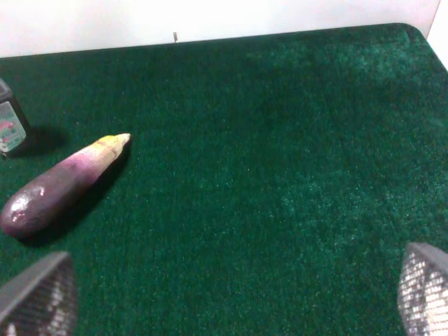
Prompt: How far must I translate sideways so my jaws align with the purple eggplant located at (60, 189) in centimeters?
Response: Measured sideways from the fingers, the position of the purple eggplant located at (60, 189) is 17.2 centimeters left.

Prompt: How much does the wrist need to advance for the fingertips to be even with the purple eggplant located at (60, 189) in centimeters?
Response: Along the gripper's pointing direction, the purple eggplant located at (60, 189) lies ahead of the fingertips by 30.2 centimeters.

